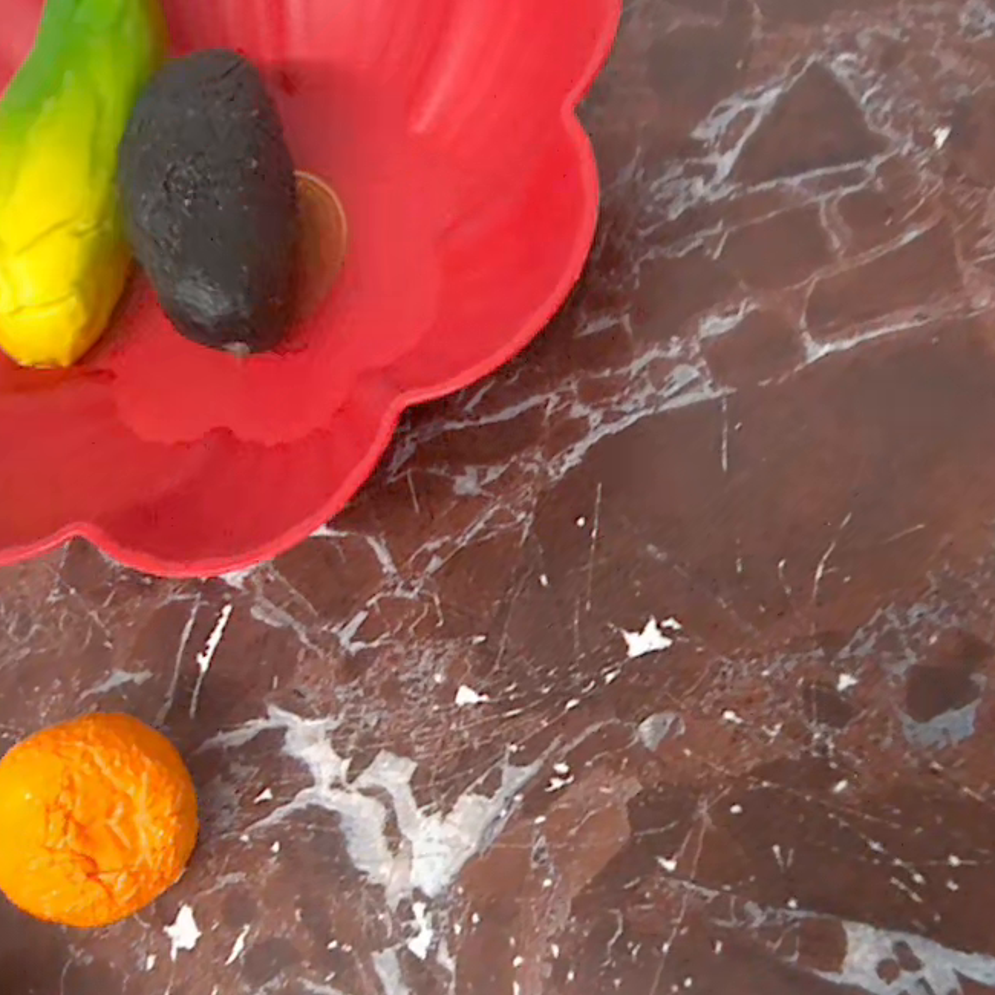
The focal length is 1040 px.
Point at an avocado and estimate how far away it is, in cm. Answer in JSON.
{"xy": [208, 172], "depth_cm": 29.5}
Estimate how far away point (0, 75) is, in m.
0.347
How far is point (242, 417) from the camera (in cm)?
32.1
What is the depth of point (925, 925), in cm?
24.1
